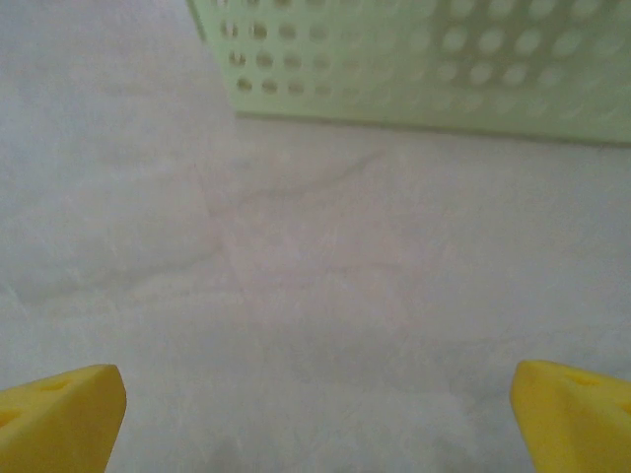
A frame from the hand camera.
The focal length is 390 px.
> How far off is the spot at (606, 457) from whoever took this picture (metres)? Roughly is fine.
approx. 0.06 metres
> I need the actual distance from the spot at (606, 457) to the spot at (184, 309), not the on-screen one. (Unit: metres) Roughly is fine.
approx. 0.14 metres
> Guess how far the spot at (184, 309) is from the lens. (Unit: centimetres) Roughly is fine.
approx. 16 centimetres
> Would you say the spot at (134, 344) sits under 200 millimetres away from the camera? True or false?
true
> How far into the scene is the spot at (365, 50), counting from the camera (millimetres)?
approx. 175 millimetres
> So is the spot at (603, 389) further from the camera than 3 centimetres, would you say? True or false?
true
